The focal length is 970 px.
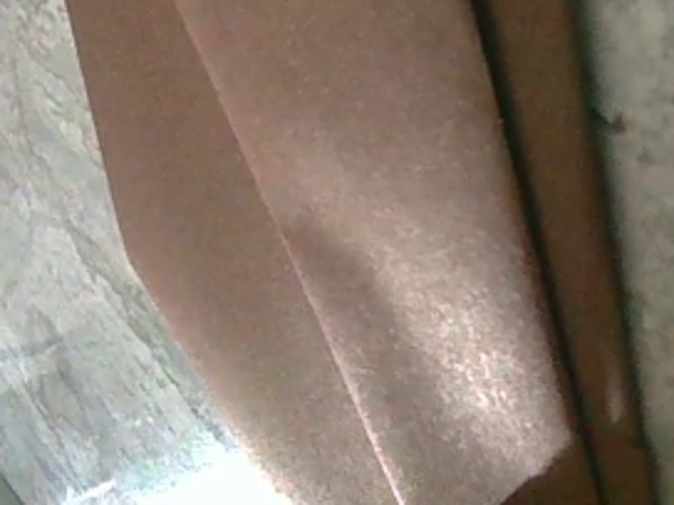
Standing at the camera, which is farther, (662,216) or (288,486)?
(288,486)

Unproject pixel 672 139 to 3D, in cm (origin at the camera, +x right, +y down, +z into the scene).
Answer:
(2.1, -0.7, 6.0)

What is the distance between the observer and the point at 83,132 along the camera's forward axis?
151 millimetres

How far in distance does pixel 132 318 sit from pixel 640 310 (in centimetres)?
10.7

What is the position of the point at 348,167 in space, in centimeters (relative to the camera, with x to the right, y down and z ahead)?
(0.1, -0.8, 8.6)

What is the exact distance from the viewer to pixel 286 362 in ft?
0.375

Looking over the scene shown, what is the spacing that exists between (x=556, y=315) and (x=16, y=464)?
0.800ft

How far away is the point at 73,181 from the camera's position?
162 millimetres

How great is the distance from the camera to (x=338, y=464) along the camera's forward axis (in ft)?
0.369

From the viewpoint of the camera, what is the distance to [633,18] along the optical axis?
59 mm

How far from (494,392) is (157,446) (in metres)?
0.104

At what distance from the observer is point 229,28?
0.095 m

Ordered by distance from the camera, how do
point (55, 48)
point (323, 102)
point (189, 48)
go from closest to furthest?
point (323, 102) → point (189, 48) → point (55, 48)

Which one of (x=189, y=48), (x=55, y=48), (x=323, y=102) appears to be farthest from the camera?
(x=55, y=48)

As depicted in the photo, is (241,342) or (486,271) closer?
(486,271)

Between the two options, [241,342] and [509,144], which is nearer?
[509,144]

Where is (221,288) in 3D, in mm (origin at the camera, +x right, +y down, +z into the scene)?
(-14, 4, 123)

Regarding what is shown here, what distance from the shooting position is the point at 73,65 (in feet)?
0.474

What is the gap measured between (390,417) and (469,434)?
0.039 ft

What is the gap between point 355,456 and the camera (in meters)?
0.108

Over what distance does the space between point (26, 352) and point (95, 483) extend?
0.036 metres

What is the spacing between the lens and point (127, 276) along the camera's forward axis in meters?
0.155

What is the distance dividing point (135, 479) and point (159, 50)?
0.102 m
